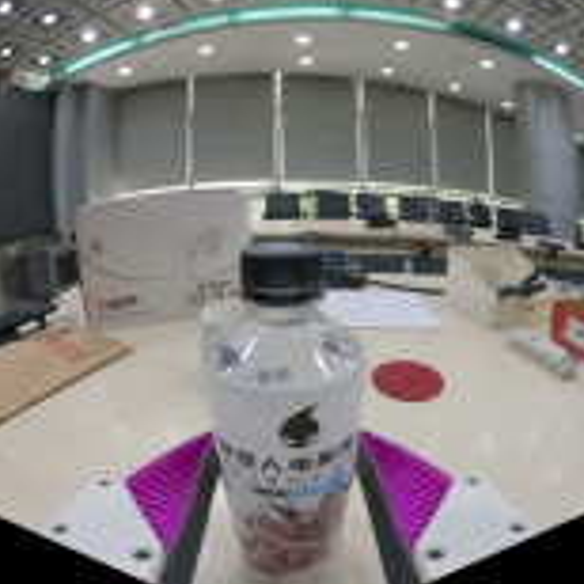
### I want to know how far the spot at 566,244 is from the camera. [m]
2.1 metres

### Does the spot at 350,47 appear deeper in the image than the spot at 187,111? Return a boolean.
false

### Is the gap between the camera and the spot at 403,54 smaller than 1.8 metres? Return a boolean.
false

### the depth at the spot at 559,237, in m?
3.3 metres

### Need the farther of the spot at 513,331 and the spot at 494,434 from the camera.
the spot at 513,331

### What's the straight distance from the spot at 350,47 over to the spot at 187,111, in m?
2.7 metres

